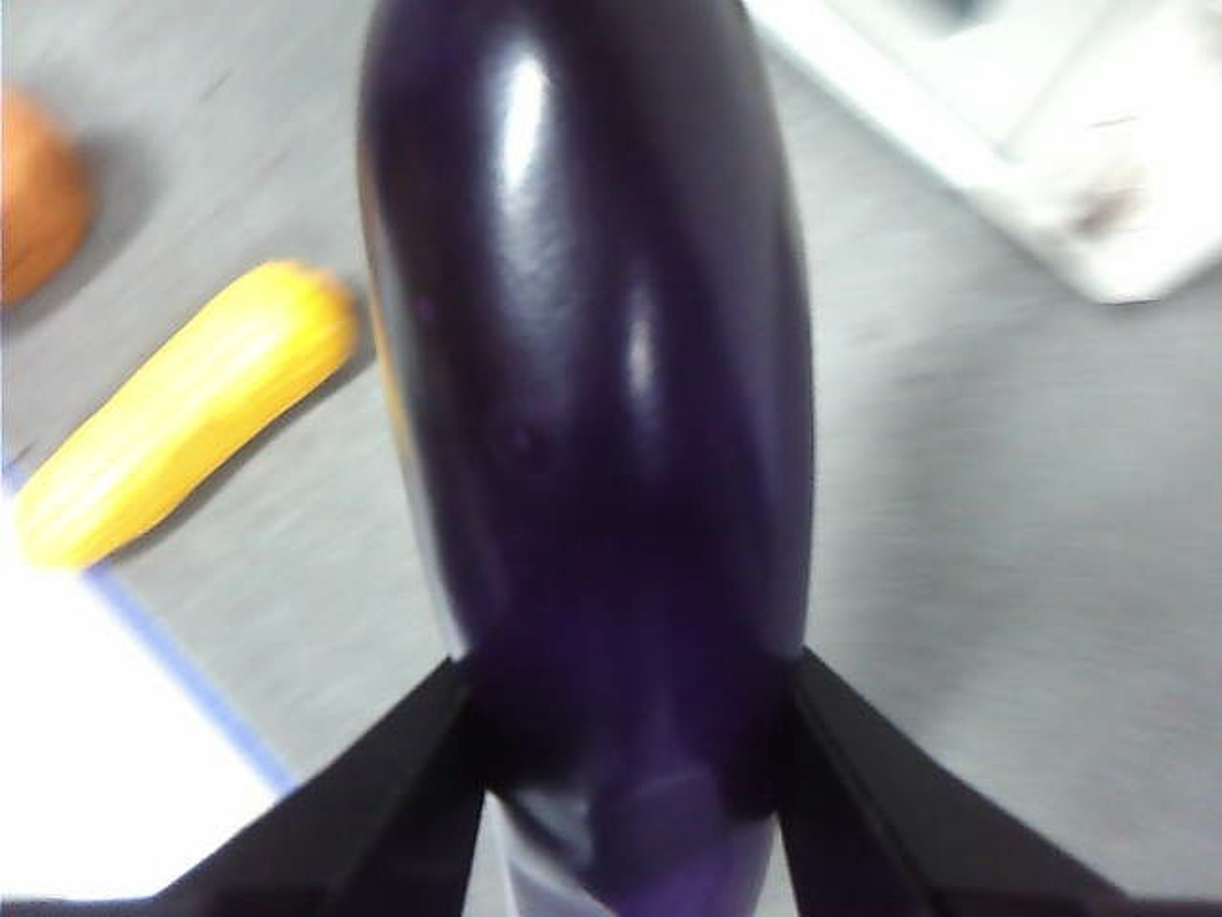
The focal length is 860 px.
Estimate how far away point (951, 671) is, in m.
0.30
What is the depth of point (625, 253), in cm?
6.9
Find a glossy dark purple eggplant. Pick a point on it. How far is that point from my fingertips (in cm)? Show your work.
Where the fingertips would meet: at (633, 662), depth ≈ 12.3 cm
Glossy dark purple eggplant: at (590, 383), depth ≈ 7.1 cm
Forward = object depth - fingertip depth = 7.1 - 12.3 = -5.2 cm
Right of the fingertips ≈ -0.4 cm
Down from the fingertips ≈ -3.6 cm
Straight-line distance = √(forward² + right² + down²) = √((-5.2)² + (-0.4)² + (-3.6)²) = 6.3 cm
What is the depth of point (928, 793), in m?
0.08
